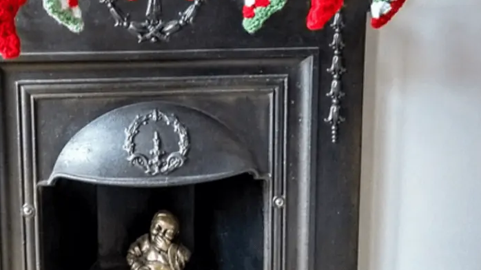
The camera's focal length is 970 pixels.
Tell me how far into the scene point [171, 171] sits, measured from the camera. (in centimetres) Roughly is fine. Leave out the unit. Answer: 177
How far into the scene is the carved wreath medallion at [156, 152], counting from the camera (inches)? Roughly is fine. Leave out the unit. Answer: 69
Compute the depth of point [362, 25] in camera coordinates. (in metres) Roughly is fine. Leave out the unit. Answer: 1.79
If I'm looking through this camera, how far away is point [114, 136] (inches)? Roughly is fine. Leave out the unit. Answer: 70
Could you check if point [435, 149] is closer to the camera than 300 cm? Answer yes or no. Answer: Yes
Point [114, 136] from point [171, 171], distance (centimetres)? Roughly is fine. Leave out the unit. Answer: 12
